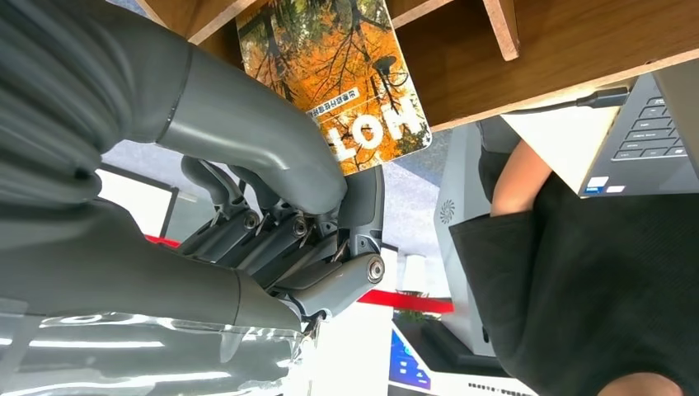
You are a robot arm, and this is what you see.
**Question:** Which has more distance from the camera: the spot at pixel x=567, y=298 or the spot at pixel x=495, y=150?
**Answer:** The more distant is the spot at pixel x=495, y=150.

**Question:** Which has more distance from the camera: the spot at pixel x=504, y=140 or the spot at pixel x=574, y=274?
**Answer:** The more distant is the spot at pixel x=504, y=140.

